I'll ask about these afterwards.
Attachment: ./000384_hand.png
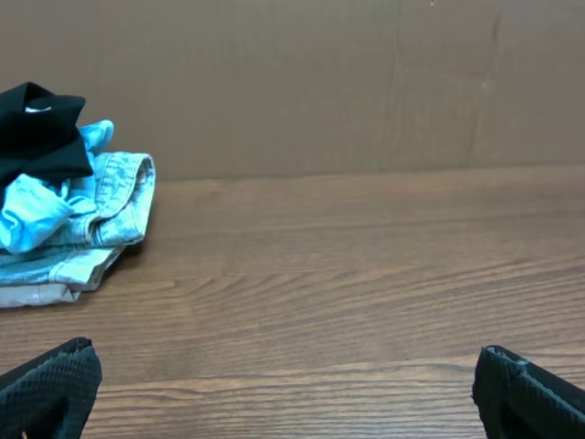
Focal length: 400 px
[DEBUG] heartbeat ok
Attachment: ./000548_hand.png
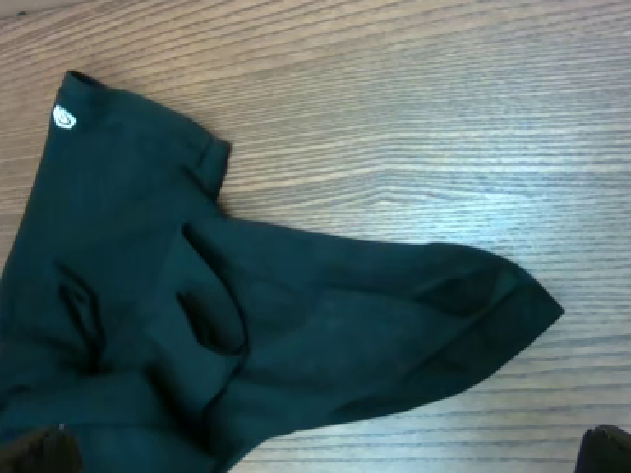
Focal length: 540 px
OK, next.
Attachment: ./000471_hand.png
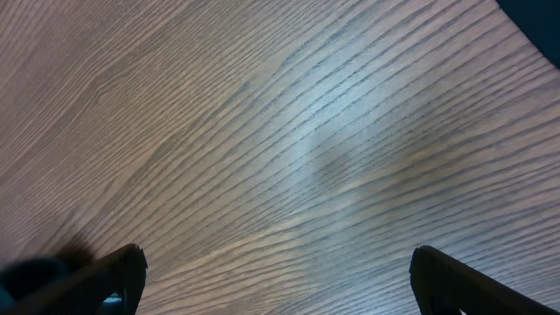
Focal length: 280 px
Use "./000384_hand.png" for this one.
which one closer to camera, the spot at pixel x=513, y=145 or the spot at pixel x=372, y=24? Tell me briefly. That's the spot at pixel x=372, y=24.
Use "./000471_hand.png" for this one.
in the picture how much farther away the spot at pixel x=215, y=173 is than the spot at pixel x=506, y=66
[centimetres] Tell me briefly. Roughly 8.1 cm farther from the camera.
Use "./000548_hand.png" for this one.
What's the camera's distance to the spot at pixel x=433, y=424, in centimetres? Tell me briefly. Depth: 32.0 cm.
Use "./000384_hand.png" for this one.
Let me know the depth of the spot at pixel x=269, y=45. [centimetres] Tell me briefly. I'd say 53.7 cm.
